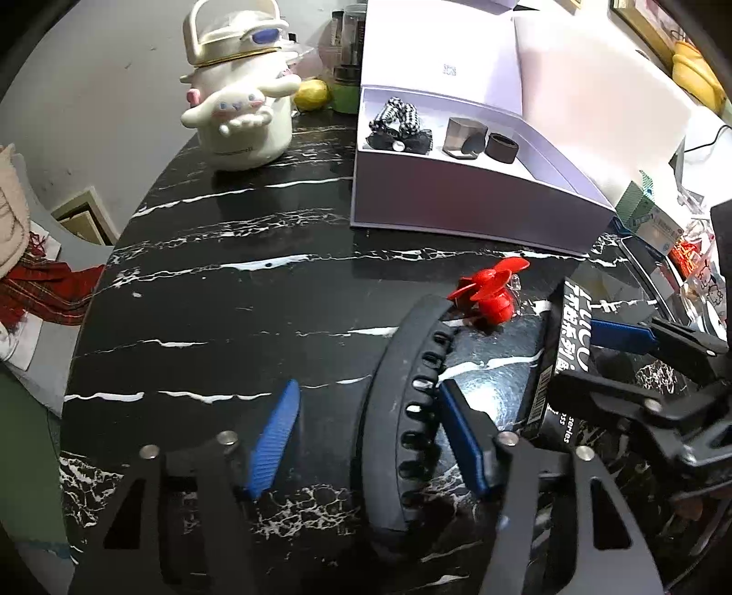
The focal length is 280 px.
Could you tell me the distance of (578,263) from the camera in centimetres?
19.5

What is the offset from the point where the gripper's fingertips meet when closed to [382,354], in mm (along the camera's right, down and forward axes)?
(9, -12, 8)

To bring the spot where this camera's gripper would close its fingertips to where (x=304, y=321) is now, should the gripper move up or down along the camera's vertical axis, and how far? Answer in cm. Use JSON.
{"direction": "up", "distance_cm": 2.9}

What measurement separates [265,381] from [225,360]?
0.03 m

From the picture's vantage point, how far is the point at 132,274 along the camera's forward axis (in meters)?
0.16

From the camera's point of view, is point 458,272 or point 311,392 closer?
point 311,392

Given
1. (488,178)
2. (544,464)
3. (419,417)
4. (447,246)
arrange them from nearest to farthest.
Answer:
(544,464) < (419,417) < (488,178) < (447,246)

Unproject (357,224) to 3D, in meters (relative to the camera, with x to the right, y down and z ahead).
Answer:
(-0.005, -0.059, 0.188)

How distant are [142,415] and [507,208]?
26.1cm

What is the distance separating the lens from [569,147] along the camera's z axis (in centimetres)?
24.6

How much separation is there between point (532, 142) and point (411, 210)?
0.813 feet

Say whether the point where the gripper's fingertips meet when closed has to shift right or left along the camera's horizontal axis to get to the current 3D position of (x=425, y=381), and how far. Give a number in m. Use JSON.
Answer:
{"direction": "right", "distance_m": 0.028}

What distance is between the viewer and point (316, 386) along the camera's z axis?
127 millimetres

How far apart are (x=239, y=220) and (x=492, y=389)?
0.20 meters

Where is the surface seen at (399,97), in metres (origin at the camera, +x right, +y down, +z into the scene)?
(0.043, -0.264, 0.274)

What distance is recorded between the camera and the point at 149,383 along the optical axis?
0.383 ft

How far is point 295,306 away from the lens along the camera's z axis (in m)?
0.15

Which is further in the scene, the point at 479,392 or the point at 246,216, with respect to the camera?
the point at 246,216

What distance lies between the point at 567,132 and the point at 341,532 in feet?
1.46

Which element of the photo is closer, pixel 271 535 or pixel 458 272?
pixel 271 535

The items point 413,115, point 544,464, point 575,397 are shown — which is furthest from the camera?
point 413,115

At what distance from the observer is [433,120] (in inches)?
11.70

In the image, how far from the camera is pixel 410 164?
5.92 inches

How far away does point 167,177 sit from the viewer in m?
0.24

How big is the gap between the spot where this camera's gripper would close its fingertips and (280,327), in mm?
52

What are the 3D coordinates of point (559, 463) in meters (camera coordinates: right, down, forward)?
(0.060, 0.047, 0.061)
